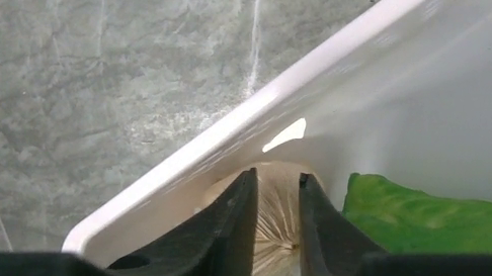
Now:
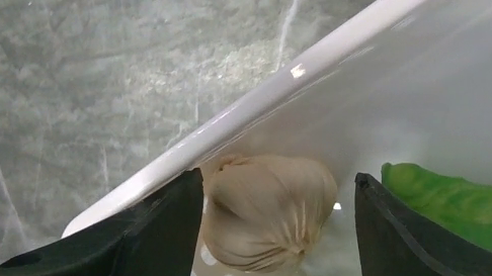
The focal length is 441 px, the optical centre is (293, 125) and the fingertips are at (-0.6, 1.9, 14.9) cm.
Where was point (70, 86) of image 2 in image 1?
[65, 163]
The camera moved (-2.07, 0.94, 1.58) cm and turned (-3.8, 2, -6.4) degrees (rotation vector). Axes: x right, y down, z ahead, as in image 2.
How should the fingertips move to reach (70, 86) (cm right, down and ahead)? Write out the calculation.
In image 1: (65, 163)
Lens distortion: small
Without the rotation = (65, 163) rotated by (3.8, -2, 6.4) degrees = (44, 107)
Shift in x = 44 − 70 = -26 px
Pixels from centre = 44 − 293 = -249 px
Depth = (focal length × move right − pixels from centre × move ahead) / shift = (441 × (-2.07) − (-249) × 1.58) / (-26) = (-912.87 − (-393.42)) / (-26) = -519.45 / (-26) = 20.0 cm
Right of the camera = (x − centre x) × depth / focal length = (70 − 293) × 20.0 / 441 = -10.1 cm
Down from the camera = (y − centre y) × depth / focal length = (86 − 125) × 20.0 / 441 = -1.8 cm
Offset = (right, down, depth) − fingertips = (-10.1, -1.8, 20.0) − (-0.6, 1.9, 14.9) = (-9.5, -3.7, 5.1) cm
Would closing now pinch that exact spot? no
